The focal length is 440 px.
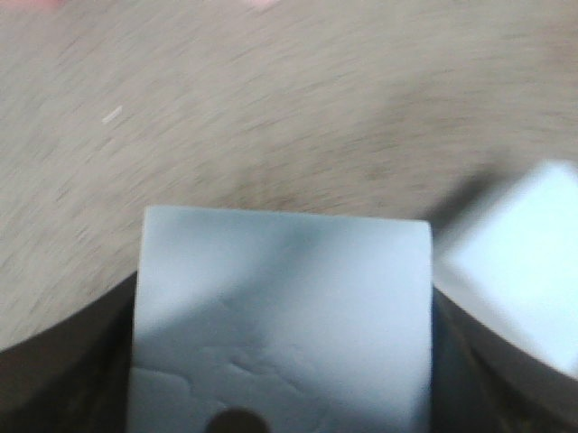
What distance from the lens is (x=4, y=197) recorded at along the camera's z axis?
0.24 meters

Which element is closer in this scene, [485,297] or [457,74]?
[485,297]

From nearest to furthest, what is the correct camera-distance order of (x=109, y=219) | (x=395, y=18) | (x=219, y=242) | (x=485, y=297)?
1. (x=219, y=242)
2. (x=485, y=297)
3. (x=109, y=219)
4. (x=395, y=18)

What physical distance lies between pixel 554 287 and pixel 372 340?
0.11 metres

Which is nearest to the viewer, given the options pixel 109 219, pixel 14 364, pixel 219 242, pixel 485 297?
pixel 14 364

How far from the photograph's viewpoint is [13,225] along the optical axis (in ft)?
0.77

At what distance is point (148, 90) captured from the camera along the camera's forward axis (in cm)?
25.1

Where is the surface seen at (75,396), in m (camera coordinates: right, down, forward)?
(-0.033, 0.031, 0.069)

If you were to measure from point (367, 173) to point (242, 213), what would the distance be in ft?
0.52

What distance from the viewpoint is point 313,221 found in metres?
0.09

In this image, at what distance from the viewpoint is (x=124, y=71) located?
0.832 feet

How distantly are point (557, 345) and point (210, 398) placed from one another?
0.446 ft

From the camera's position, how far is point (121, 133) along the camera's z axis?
0.805ft

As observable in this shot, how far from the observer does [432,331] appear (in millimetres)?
91

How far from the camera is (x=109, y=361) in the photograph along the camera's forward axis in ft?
0.26

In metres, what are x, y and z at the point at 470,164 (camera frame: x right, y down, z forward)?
(0.097, -0.017, 0.237)

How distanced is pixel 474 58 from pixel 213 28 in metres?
0.15

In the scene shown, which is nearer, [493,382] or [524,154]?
[493,382]

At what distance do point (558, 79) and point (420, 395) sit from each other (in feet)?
0.75

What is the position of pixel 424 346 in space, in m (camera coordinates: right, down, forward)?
(0.026, 0.029, 0.087)

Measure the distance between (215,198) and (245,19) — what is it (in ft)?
0.35

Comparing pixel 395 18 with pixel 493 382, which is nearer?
pixel 493 382

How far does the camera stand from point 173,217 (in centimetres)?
9.0
